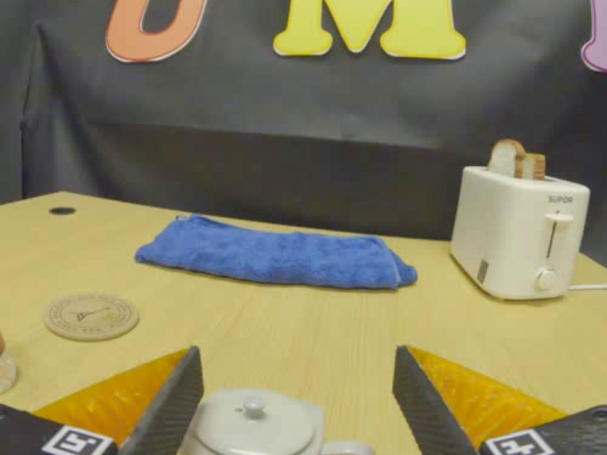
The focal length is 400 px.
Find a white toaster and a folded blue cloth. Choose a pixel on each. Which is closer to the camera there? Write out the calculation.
White toaster: pixel (520, 231), depth ~ 41.9 cm
Folded blue cloth: pixel (277, 256), depth ~ 50.5 cm
Compare the depths: 41.9 < 50.5
Answer: white toaster
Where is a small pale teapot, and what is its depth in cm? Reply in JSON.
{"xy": [262, 450], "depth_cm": 12.3}
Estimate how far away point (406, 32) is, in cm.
65.4
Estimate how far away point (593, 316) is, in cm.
37.3
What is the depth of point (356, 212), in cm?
77.3
